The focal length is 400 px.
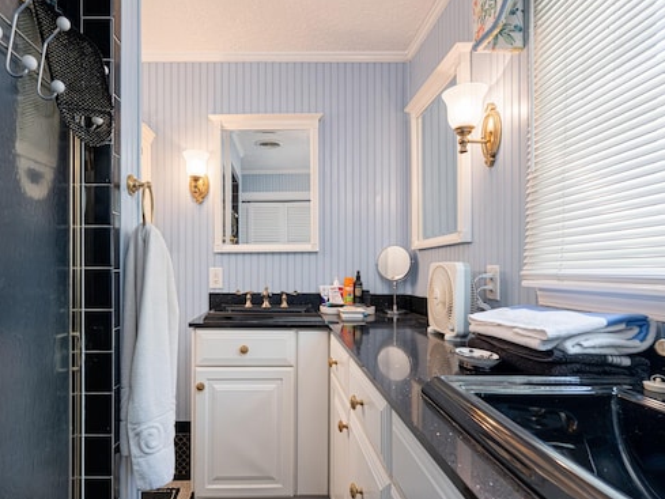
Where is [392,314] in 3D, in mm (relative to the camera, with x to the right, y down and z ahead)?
(329, 377, 2327)

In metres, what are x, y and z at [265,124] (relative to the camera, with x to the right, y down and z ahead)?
(-0.43, -0.79, 2.58)

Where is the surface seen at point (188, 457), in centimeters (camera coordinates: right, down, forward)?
(-89, 128, 235)

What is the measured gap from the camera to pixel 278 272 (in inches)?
100

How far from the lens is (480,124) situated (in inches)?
68.4

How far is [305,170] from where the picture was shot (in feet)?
8.55

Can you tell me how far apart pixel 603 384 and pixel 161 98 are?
8.63 feet

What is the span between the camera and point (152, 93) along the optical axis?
8.23ft

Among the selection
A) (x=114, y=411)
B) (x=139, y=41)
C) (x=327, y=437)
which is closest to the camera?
(x=114, y=411)

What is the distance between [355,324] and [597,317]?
3.85 feet

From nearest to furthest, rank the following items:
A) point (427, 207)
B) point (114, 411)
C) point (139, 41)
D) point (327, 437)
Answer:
point (114, 411) < point (139, 41) < point (327, 437) < point (427, 207)

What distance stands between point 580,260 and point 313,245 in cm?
159

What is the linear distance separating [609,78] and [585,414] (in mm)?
831

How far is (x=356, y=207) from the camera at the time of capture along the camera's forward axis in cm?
263

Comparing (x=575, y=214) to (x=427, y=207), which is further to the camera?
(x=427, y=207)

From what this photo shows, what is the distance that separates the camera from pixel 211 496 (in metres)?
1.87

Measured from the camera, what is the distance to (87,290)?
3.51 feet

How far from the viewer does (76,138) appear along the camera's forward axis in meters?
1.03

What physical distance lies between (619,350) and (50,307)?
133cm

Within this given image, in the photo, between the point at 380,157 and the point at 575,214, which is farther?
the point at 380,157

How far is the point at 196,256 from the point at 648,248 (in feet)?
7.17

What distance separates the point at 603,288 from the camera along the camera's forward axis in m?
1.08

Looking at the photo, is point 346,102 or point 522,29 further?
point 346,102
